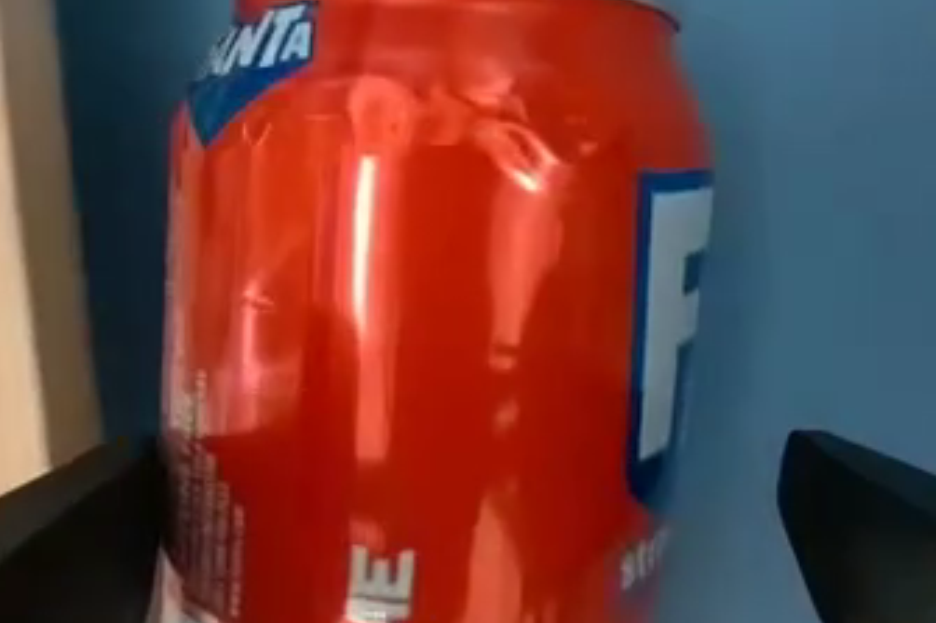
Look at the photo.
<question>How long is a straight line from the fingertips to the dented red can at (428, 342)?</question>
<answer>3.7 cm, roughly.</answer>
